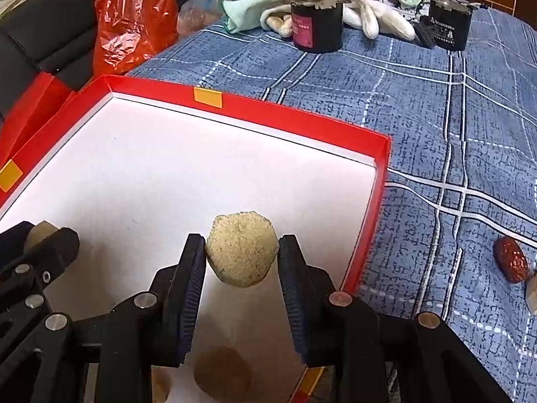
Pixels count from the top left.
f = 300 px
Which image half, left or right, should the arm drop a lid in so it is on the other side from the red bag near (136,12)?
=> Right
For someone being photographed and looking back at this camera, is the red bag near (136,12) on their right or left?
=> Right
